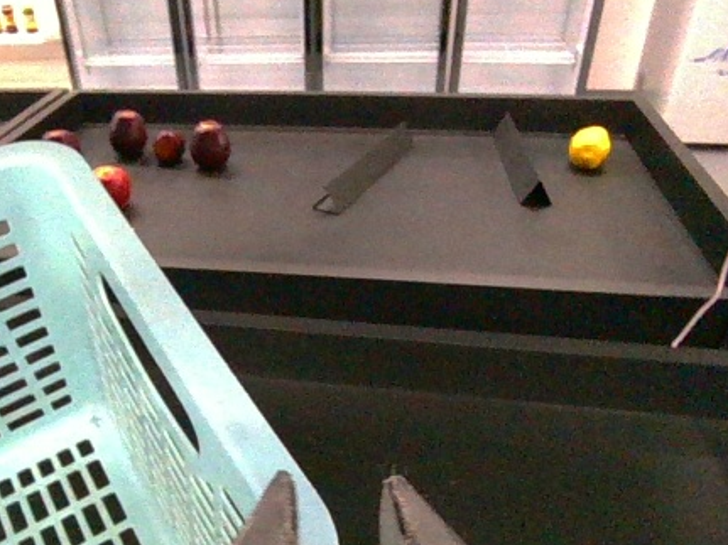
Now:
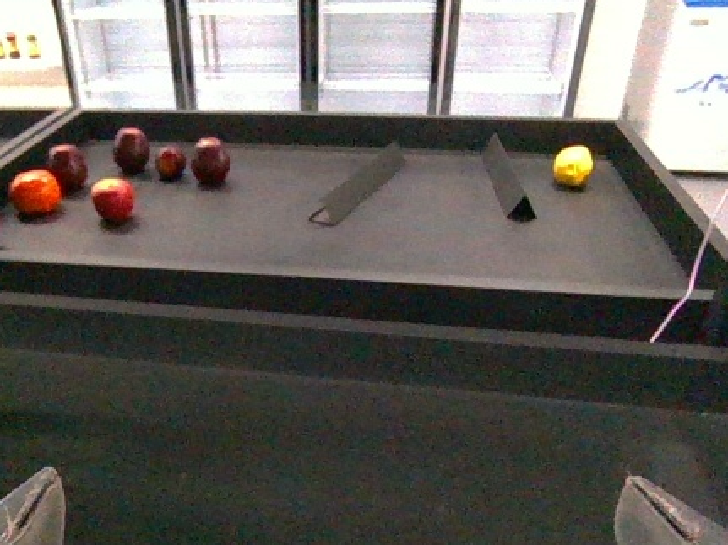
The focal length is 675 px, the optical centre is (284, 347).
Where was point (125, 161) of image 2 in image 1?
[122, 145]
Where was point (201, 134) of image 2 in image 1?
[200, 116]
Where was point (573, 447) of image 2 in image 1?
[592, 462]
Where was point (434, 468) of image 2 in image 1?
[446, 485]
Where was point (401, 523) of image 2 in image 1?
out of view
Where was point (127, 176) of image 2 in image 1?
[124, 162]
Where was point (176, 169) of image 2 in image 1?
[175, 154]
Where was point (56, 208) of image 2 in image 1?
hidden
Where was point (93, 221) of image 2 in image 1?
hidden
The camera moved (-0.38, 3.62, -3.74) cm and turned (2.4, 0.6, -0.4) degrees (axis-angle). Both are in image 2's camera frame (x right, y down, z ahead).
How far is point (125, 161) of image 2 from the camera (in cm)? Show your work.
Match in image 1: (122, 145)
Lens distortion: small
Without the rotation = (122, 145) rotated by (-2.4, -0.6, 0.4) degrees = (118, 174)
Parallax in y = 174 - 161 = 13 px
Pixels from centre = 174 - 347 = -173 px
Depth = (focal length · move down - pixels from centre · move ahead) / parallax = (675 · 3.62 - (-173) · (-3.74)) / 13 = (2443.5 - 647.02) / 13 = 1796.48 / 13 = 138.2 cm
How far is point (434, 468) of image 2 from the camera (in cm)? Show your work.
Match in image 1: (446, 485)
Lens distortion: small
Without the rotation = (446, 485) rotated by (-2.4, -0.6, 0.4) degrees = (439, 515)
Parallax in y = 515 - 468 = 47 px
Pixels from centre = 515 - 347 = 168 px
Depth = (focal length · move down - pixels from centre · move ahead) / parallax = (675 · 3.62 - 168 · (-3.74)) / 47 = (2443.5 - (-628.32)) / 47 = 3071.82 / 47 = 65.4 cm
